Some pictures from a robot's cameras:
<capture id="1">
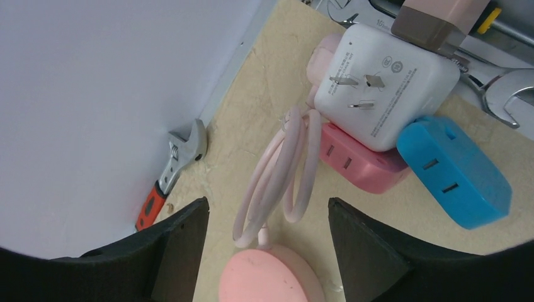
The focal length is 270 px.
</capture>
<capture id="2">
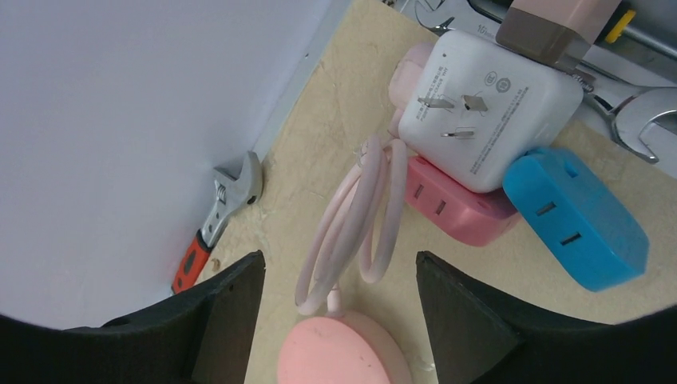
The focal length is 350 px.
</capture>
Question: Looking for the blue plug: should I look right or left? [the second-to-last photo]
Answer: right

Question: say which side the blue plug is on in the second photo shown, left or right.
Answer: right

